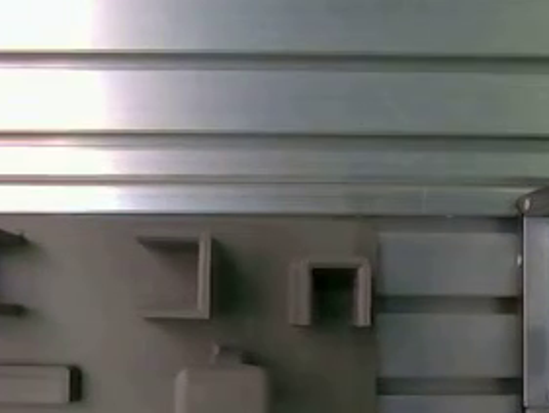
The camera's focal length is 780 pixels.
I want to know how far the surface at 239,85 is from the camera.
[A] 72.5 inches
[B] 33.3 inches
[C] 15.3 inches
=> [C]
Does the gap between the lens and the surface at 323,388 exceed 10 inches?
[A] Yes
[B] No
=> [A]
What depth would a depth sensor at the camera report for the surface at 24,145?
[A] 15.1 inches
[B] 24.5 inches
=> [A]
